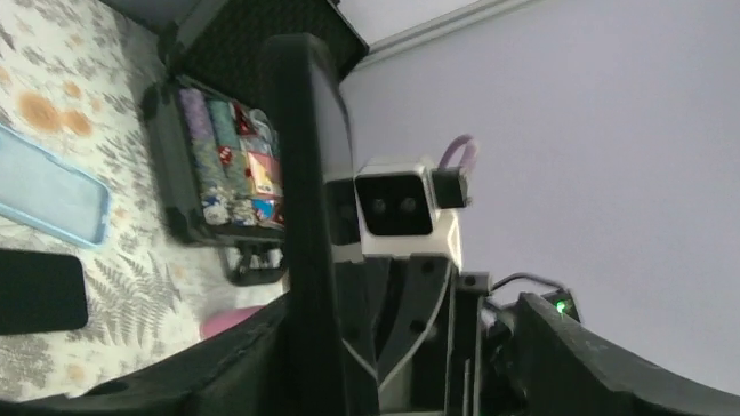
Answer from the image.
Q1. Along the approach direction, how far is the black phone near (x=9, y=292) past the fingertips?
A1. 5.4 inches

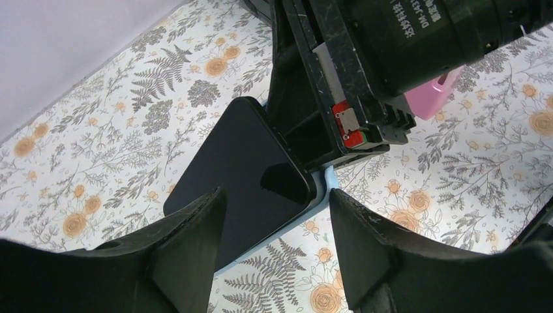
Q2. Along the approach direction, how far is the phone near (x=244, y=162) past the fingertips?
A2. 0.7 inches

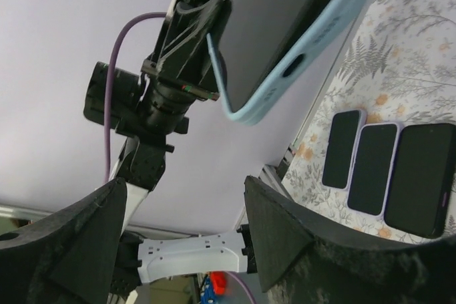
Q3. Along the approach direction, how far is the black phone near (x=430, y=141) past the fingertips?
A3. 6.7 inches

